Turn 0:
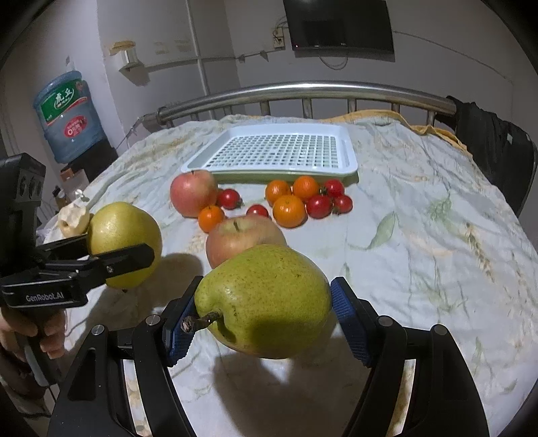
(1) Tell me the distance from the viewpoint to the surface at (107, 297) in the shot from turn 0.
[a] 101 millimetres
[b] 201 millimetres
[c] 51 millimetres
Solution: b
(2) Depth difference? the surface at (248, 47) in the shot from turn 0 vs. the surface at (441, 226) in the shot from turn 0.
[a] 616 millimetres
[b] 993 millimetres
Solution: b
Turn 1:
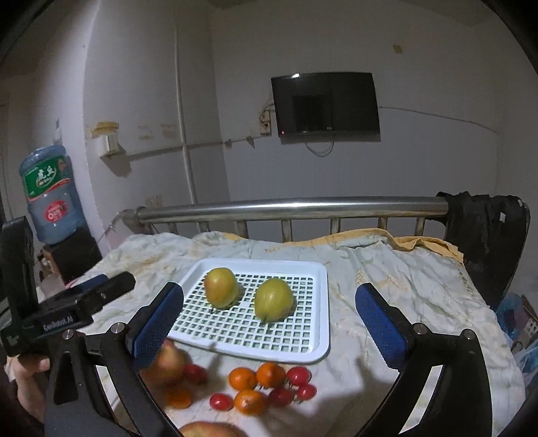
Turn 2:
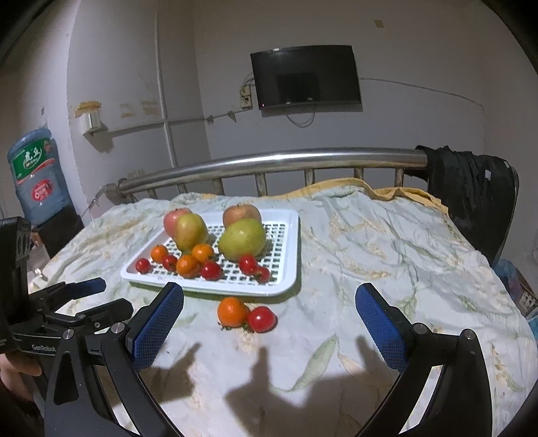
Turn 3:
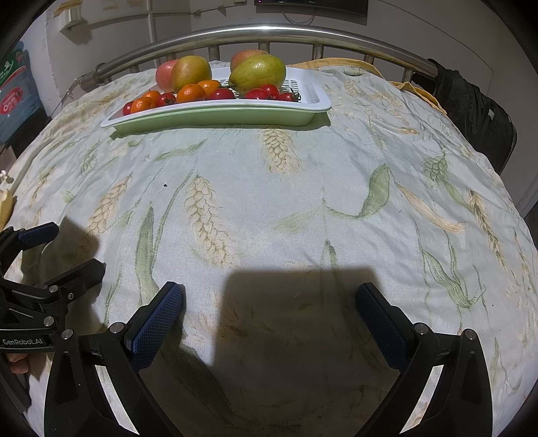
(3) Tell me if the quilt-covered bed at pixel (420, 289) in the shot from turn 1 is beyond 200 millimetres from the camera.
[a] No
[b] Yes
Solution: b
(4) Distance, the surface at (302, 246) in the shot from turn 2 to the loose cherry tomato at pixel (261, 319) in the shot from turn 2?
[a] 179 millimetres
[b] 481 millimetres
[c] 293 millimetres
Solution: a
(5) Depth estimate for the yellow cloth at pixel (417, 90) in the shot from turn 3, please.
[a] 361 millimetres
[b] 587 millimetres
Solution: a
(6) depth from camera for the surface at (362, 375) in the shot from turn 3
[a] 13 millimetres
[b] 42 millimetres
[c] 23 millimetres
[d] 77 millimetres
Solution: d
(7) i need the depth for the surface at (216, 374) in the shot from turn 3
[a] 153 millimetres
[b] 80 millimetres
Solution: b
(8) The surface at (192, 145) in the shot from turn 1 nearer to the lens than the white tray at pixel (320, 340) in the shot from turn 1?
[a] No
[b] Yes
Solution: a
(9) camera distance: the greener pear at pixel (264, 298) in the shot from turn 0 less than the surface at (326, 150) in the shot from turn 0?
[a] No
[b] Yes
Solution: b
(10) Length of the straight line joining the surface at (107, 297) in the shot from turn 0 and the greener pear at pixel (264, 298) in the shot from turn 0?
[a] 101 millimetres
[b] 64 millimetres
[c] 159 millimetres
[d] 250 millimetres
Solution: d
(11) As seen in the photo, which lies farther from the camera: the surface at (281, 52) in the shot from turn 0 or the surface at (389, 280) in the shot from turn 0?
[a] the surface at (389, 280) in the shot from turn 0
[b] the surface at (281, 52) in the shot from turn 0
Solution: b
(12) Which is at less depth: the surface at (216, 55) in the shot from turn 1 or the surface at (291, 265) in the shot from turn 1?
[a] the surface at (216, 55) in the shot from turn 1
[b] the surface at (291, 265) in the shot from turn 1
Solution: b
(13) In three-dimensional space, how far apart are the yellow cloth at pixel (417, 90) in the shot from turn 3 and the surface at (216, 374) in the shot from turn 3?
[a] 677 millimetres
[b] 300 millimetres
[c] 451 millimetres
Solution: a
